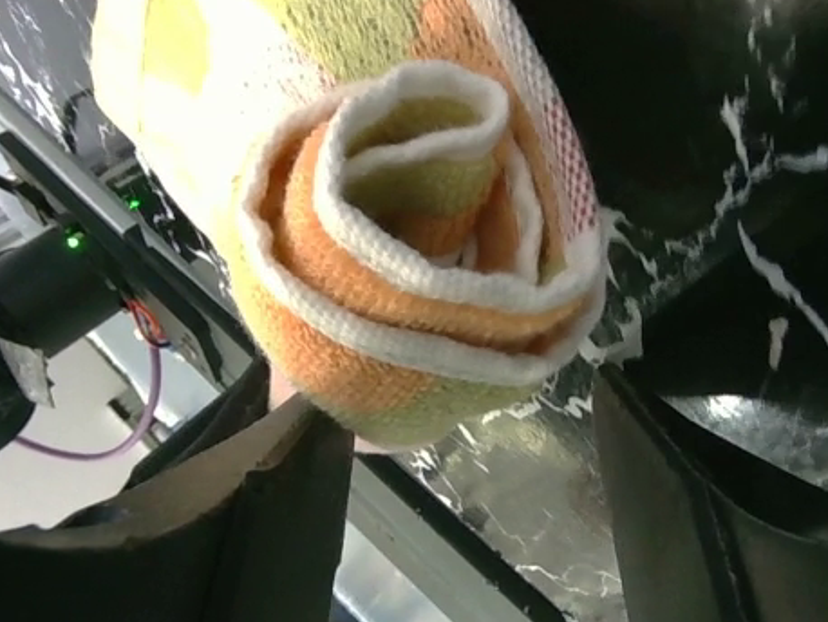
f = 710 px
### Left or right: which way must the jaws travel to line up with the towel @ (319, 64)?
left

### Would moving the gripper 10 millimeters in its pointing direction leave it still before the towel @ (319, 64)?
yes

